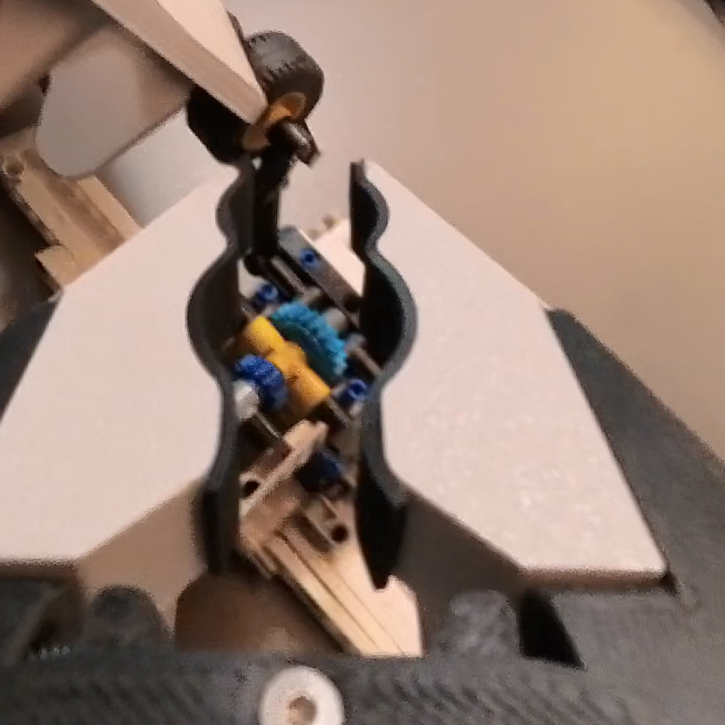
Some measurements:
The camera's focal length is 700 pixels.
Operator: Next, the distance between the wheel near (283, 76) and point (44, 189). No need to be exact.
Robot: 11 centimetres
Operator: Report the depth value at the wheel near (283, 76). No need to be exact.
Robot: 13 centimetres
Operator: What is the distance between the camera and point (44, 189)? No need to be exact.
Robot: 20 centimetres
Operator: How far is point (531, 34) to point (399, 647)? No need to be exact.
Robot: 27 centimetres
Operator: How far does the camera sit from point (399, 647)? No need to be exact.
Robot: 21 centimetres
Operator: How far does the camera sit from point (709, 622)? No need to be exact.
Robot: 7 centimetres
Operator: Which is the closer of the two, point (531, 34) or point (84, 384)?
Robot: point (84, 384)
